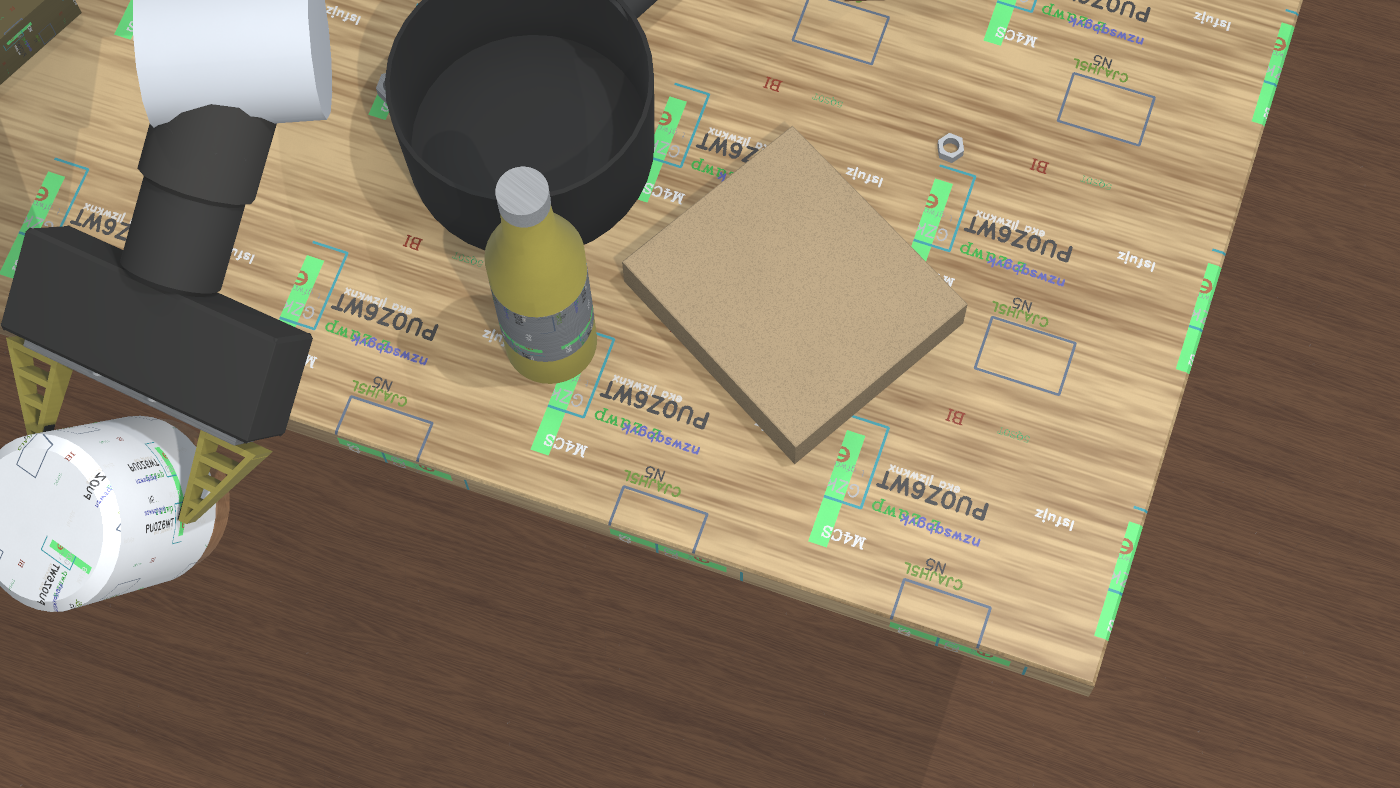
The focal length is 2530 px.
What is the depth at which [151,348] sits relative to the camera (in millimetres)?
1227

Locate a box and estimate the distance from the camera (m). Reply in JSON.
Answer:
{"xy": [794, 293], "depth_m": 1.606}

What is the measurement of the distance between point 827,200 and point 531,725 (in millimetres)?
918

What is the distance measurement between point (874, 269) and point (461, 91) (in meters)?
0.309

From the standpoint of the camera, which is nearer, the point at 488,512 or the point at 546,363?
the point at 546,363

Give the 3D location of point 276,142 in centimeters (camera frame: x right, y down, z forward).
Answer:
(-28.3, -16.8, 168.7)

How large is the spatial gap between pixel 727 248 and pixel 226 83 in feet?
1.642

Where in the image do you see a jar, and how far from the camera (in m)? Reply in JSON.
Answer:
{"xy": [100, 511], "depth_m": 1.204}

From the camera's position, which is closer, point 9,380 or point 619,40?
point 619,40

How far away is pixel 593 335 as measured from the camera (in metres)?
1.608

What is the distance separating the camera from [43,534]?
1.218 metres

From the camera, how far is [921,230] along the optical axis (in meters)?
1.658

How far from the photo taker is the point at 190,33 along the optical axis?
1.174 meters

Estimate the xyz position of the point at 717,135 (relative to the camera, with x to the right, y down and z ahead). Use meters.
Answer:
(0.012, -0.172, 1.684)

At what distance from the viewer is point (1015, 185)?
1668mm

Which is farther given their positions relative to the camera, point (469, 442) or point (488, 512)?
point (488, 512)

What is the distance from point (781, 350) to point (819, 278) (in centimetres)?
5.5

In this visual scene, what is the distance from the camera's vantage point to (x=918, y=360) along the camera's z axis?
162.5cm

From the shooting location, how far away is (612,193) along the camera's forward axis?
161.3 centimetres
